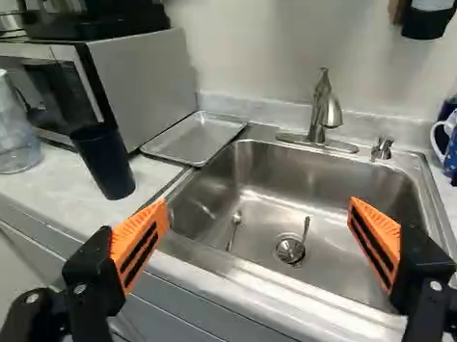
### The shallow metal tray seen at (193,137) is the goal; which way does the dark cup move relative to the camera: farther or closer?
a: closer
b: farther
b

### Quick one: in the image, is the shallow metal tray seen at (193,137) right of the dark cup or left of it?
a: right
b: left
a

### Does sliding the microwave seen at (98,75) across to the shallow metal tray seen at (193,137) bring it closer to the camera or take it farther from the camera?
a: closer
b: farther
b

